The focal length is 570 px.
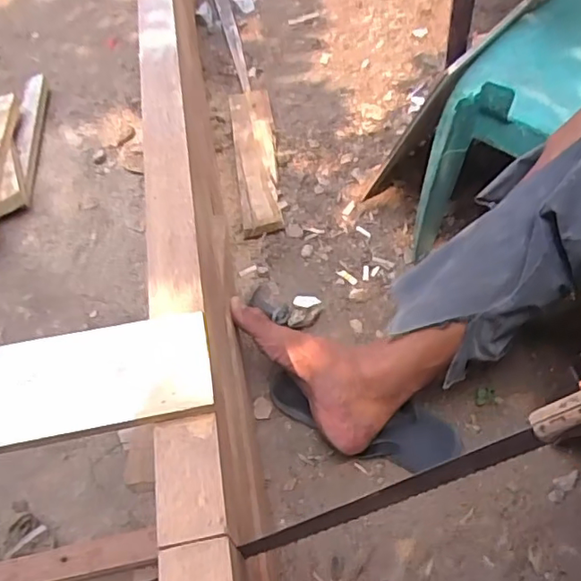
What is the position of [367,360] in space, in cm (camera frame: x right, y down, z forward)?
(9.3, 8.4, 66.1)

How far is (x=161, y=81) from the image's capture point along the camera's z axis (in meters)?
0.696

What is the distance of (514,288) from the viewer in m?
0.579

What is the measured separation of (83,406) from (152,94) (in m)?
0.386

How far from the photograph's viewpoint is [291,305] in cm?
83.2

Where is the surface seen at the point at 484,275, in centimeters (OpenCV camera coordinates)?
(20.9, -1.5, 59.7)

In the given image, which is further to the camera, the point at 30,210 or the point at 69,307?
the point at 30,210

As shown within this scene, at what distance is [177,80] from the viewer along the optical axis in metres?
0.710

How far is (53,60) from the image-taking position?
121.4 cm

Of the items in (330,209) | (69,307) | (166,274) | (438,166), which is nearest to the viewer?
(166,274)

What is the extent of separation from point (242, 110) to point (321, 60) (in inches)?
9.32

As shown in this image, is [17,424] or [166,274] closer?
[17,424]

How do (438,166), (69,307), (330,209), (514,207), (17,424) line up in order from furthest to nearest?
1. (330,209)
2. (69,307)
3. (438,166)
4. (514,207)
5. (17,424)

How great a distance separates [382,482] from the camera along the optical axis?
67.2cm

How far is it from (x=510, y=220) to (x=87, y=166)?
739mm

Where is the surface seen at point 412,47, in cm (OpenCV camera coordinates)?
(25.6, -48.7, 121.3)

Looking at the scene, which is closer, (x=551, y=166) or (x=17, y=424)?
(x=17, y=424)

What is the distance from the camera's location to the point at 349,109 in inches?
43.49

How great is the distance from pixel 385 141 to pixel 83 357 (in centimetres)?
72.3

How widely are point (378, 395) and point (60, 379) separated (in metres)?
0.349

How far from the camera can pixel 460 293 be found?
23.98 inches

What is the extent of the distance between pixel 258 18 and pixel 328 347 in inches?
35.15

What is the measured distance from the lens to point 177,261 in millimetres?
529
